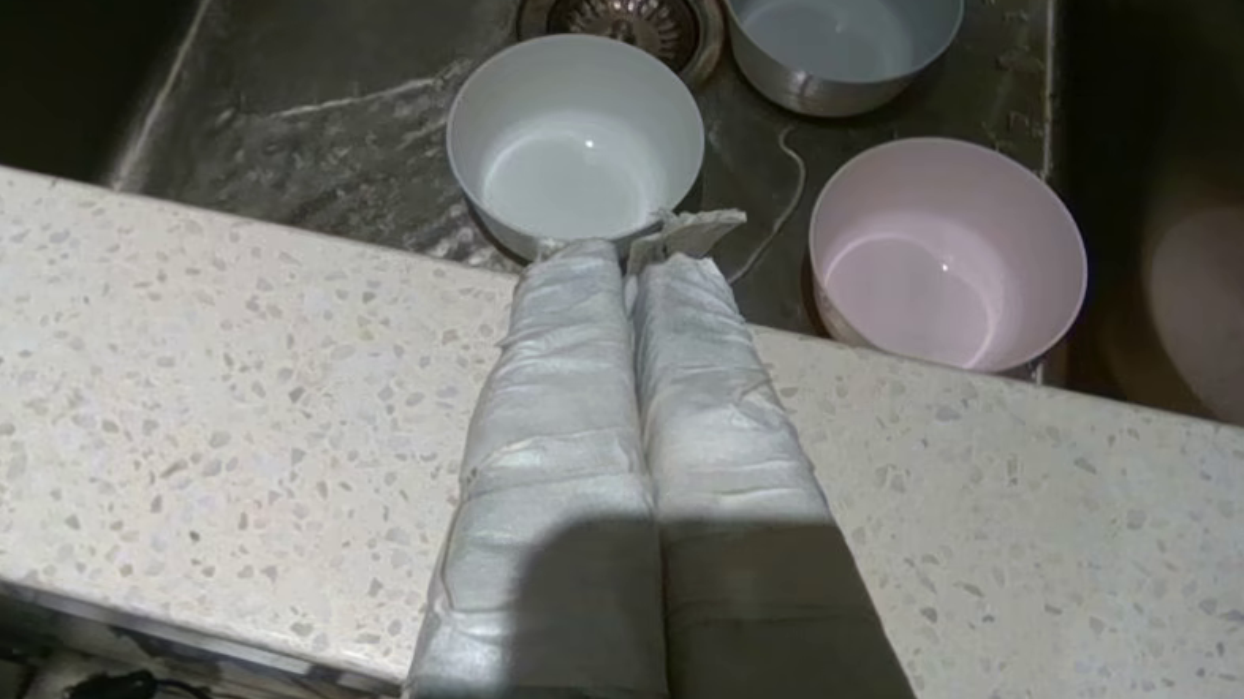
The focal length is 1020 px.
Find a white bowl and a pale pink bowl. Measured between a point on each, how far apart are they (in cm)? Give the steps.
White bowl: at (572, 113), depth ≈ 53.5 cm
Pale pink bowl: at (944, 239), depth ≈ 52.7 cm
Difference across the image ≈ 20.5 cm
Depth difference = 53.5 − 52.7 = 0.8 cm
Straight-line distance = √(difference across the image² + depth difference²) = √(20.5² + 0.8²) = 20.5 cm
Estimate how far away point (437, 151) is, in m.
0.543
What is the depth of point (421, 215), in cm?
52.8
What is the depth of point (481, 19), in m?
0.576
